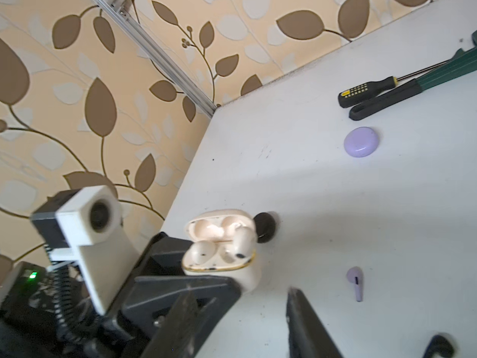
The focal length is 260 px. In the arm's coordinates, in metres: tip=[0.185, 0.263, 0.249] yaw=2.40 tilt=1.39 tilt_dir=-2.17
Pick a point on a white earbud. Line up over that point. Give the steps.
White earbud: at (245, 235)
Spot straight below the gripper: below the picture
Error right in the picture ≈ -0.024 m
Error up in the picture ≈ 0.059 m
Picture right, in the arm's axes = (cos(yaw), sin(yaw)) = (cos(2.40), sin(2.40)) = (-0.737, 0.675)
Picture up, in the arm's axes = (-sin(yaw), cos(yaw)) = (-0.675, -0.737)
Move = error right · picture right + error up · picture up = -0.024 · (-0.737, 0.675) + 0.059 · (-0.675, -0.737) = (-0.022, -0.060) m
New position = tip + move = (0.185, 0.263) + (-0.022, -0.060) = (0.163, 0.203) m
Length of the move = √((-0.022)² + (-0.060)²) = 0.064 m
Already lined up (within 0.02 m)? 0.064 ≥ 0.02, so no
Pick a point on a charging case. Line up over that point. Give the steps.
Charging case: at (214, 226)
Spot straight below the gripper: below the picture
Error right in the picture ≈ -0.049 m
Error up in the picture ≈ 0.074 m
Picture right, in the arm's axes = (cos(yaw), sin(yaw)) = (cos(2.40), sin(2.40)) = (-0.737, 0.675)
Picture up, in the arm's axes = (-sin(yaw), cos(yaw)) = (-0.675, -0.737)
Move = error right · picture right + error up · picture up = -0.049 · (-0.737, 0.675) + 0.074 · (-0.675, -0.737) = (-0.014, -0.088) m
New position = tip + move = (0.185, 0.263) + (-0.014, -0.088) = (0.171, 0.175) m
Length of the move = √((-0.014)² + (-0.088)²) = 0.089 m
Already lined up (within 0.02 m)? 0.089 ≥ 0.02, so no
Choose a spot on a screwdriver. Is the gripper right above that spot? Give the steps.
Screwdriver: at (369, 89)
Spot straight below the gripper: below the picture
Error right in the picture ≈ 0.113 m
Error up in the picture ≈ 0.360 m
Picture right, in the arm's axes = (cos(yaw), sin(yaw)) = (cos(2.40), sin(2.40)) = (-0.737, 0.675)
Picture up, in the arm's axes = (-sin(yaw), cos(yaw)) = (-0.675, -0.737)
Move = error right · picture right + error up · picture up = 0.113 · (-0.737, 0.675) + 0.360 · (-0.675, -0.737) = (-0.326, -0.189) m
New position = tip + move = (0.185, 0.263) + (-0.326, -0.189) = (-0.141, 0.074) m
Length of the move = √((-0.326)² + (-0.189)²) = 0.377 m
Lined up (within 0.02 m)? 0.377 ≥ 0.02, so no
